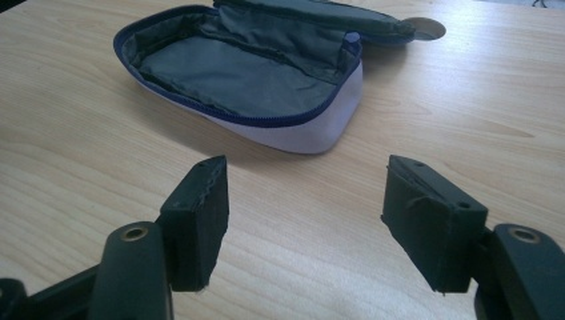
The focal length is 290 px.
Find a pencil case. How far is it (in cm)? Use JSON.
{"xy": [252, 62], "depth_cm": 28.4}
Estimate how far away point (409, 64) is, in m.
0.278
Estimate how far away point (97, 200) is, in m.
0.205
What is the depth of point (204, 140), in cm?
23.4
